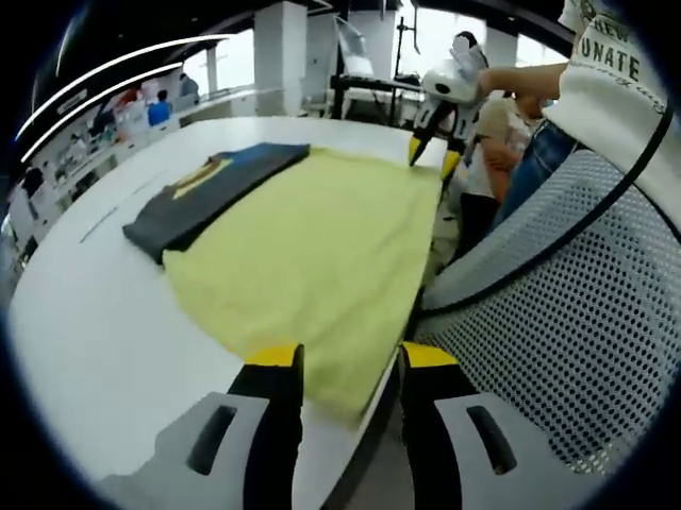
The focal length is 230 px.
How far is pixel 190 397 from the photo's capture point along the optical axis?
0.331 feet

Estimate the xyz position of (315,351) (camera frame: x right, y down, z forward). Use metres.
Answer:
(-0.023, 0.068, 0.139)

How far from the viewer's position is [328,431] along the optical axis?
0.332 feet

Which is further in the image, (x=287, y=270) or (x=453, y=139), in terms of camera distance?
(x=453, y=139)

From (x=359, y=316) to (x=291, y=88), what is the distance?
4.444 m

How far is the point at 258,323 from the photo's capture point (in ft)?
0.494

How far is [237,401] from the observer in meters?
0.057

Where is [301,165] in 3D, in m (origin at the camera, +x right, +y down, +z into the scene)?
(-0.080, -0.141, 0.350)

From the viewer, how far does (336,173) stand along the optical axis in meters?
0.327

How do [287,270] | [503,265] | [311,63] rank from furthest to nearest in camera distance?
[311,63] → [287,270] → [503,265]

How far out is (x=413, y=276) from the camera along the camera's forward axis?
0.191 m

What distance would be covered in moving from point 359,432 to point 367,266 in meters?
0.135

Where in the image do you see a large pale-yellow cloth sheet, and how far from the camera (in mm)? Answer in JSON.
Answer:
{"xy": [309, 250], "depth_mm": 208}

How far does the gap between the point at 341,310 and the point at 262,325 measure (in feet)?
0.197

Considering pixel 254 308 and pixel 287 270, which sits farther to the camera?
pixel 287 270

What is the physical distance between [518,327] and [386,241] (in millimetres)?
151

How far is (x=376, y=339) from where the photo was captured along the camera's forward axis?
148 mm

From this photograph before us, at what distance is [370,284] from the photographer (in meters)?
0.184
